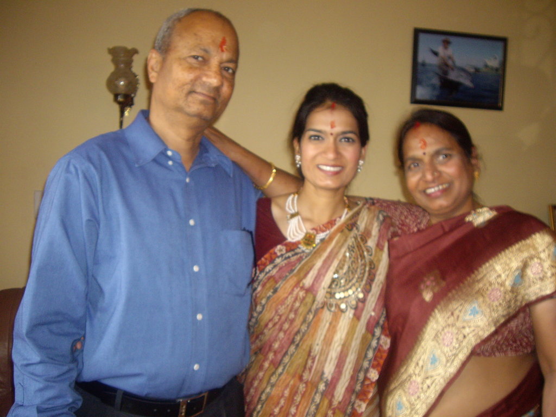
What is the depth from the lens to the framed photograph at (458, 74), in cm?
233.0
